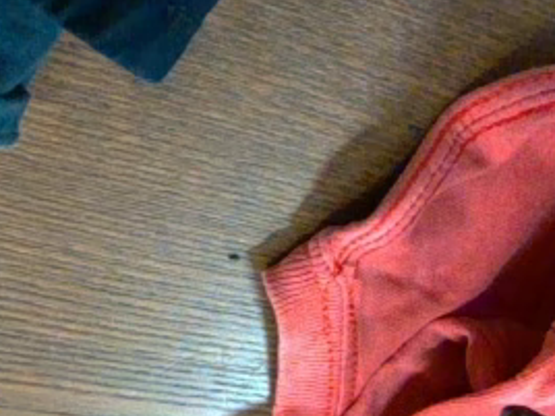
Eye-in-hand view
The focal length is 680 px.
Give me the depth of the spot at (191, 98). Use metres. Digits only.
0.149
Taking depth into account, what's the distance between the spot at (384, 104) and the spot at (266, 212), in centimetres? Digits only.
3.8
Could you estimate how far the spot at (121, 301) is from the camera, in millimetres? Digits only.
163
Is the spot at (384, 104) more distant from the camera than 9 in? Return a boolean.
False
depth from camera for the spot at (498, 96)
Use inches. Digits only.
6.4
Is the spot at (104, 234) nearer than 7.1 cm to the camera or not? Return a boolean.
False
